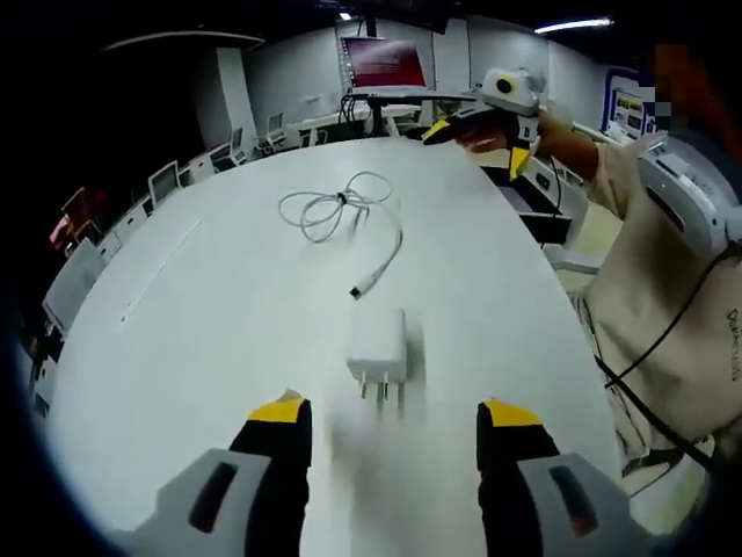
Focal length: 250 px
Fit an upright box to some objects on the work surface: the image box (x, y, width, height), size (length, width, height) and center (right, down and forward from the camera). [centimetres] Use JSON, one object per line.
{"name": "white power adapter", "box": [347, 304, 60, 94], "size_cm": [4.8, 3.2, 3.4], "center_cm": [0.6, 4.9, 15.0]}

